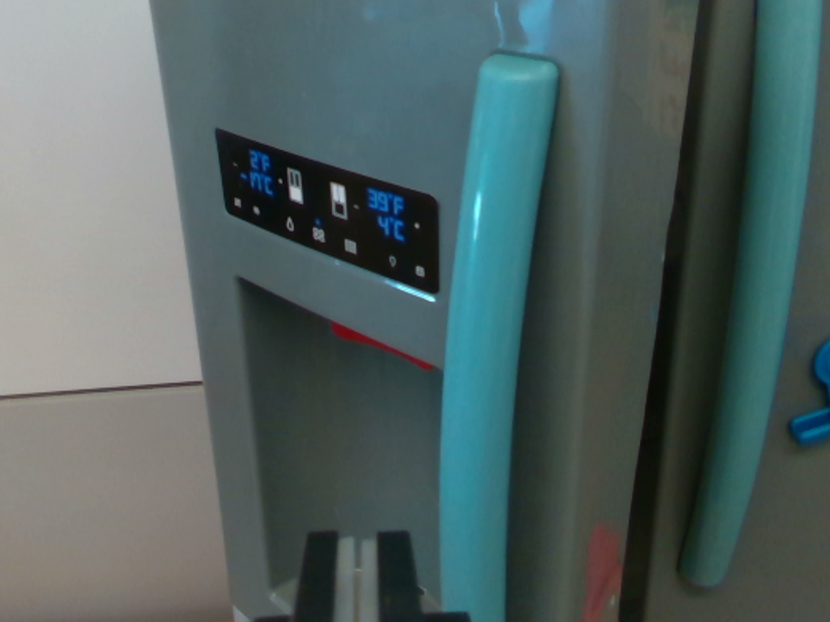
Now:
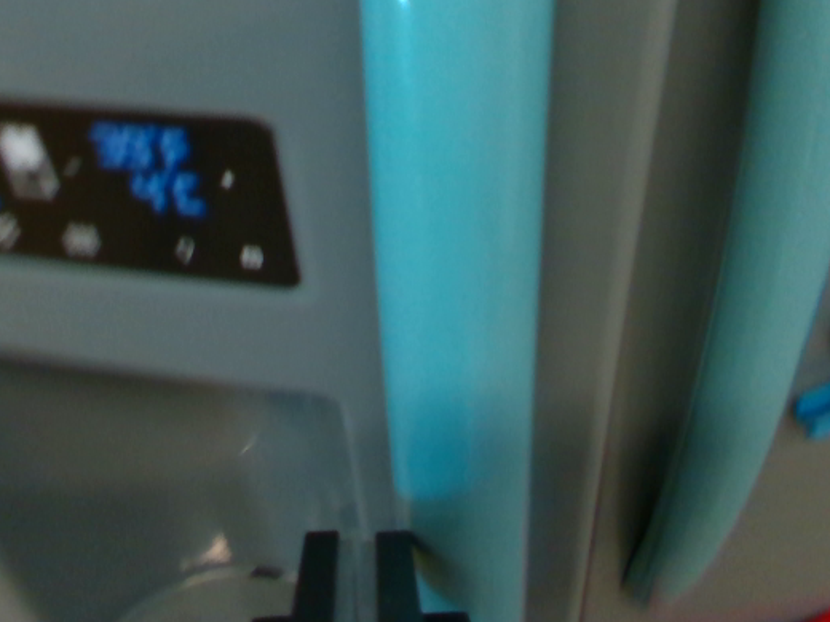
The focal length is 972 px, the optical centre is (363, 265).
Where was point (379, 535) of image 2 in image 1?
on the gripper
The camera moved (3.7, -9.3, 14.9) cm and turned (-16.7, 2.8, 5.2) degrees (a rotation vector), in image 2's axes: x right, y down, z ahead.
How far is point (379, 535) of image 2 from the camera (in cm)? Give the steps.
In image 1: it moves with the camera, so can't triangulate
Depth ≈ 14.8 cm
